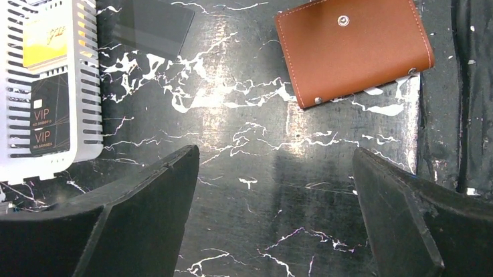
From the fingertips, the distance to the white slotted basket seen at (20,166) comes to 282 mm.
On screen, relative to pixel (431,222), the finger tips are higher.
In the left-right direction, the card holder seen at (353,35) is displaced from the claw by 60 mm to the right.
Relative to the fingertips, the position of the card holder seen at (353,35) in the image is higher.
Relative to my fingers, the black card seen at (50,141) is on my left.
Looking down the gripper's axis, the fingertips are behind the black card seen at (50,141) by 89 mm.
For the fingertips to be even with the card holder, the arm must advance 109 mm.
